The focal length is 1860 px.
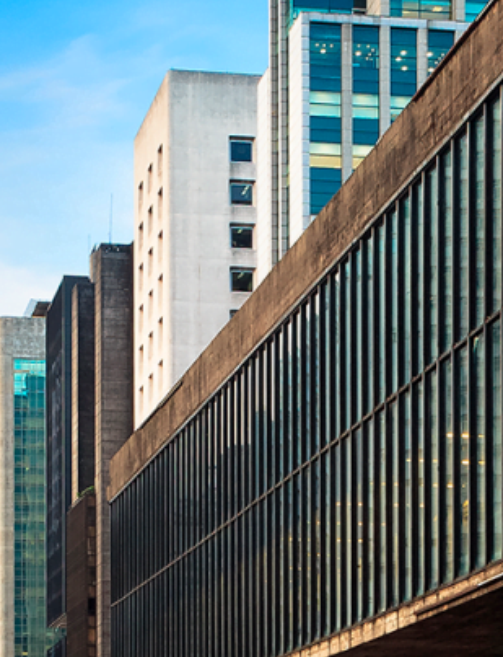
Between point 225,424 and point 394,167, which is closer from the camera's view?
point 394,167

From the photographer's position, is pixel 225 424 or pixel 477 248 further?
pixel 225 424

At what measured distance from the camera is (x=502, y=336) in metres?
40.3

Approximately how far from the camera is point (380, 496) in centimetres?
4902

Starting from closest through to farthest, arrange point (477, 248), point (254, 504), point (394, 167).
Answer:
point (477, 248)
point (394, 167)
point (254, 504)

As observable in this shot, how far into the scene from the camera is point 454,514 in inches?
1694

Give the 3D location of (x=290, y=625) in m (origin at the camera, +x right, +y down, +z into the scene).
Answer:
(1.20, 9.19, 57.33)

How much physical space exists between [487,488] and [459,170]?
7.91m

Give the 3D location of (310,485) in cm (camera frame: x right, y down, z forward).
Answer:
(179, 478, 5674)

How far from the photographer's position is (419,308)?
46545 mm

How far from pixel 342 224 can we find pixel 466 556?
15.4m

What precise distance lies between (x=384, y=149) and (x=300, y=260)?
33.2 feet

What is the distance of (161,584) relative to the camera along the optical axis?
79.0 m

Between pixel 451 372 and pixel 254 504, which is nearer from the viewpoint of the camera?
pixel 451 372

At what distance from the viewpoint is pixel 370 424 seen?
50645 mm

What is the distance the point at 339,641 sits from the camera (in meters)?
52.1

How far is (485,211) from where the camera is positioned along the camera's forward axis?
41.6 meters

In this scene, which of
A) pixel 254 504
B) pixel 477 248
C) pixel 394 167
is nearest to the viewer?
pixel 477 248

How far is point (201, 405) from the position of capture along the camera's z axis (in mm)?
74853

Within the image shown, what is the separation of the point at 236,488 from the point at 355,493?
15.4 meters

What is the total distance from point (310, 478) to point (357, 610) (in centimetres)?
706

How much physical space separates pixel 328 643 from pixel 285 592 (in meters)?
5.18

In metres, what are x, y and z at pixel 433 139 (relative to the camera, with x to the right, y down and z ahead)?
(4.51, -4.66, 46.09)
